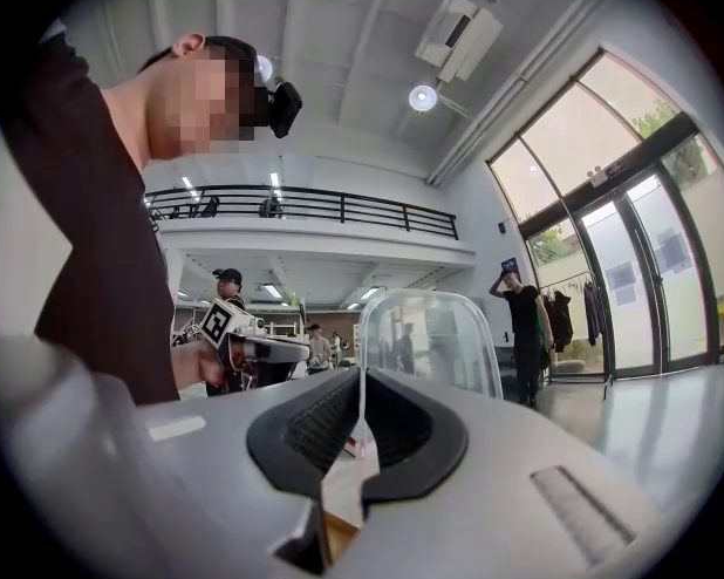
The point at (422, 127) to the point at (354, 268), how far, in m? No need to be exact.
The distance is about 3.95 m.

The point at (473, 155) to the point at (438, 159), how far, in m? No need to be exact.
The distance is about 1.03 m.

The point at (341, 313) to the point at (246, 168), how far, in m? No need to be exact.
The distance is about 5.82 m.

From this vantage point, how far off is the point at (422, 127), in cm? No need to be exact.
Around 321 cm.

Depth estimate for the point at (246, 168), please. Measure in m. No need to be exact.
Around 4.28 m.

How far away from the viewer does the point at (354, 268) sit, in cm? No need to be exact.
Depth: 384 cm.

